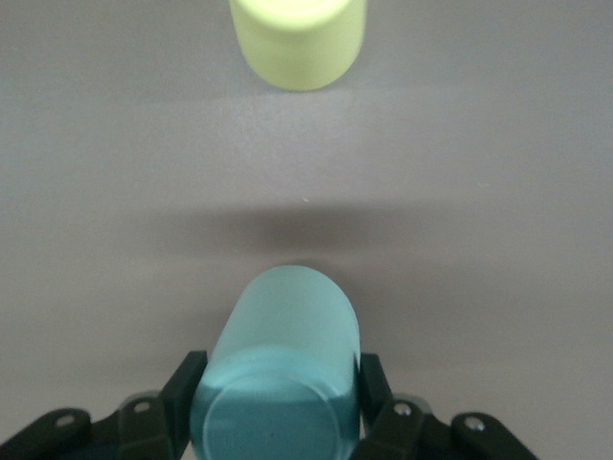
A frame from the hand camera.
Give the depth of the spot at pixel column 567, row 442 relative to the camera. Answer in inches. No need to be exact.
It's roughly 11 inches from the lens.
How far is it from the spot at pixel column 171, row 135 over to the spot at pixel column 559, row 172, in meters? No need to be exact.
Best guess: 0.25 meters.
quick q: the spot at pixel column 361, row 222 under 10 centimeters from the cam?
No.
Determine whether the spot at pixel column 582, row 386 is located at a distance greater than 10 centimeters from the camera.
Yes.
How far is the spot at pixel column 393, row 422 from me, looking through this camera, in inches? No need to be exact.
Roughly 4 inches.
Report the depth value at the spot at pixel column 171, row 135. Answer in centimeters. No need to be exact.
The spot at pixel column 171, row 135 sits about 24 centimeters away.
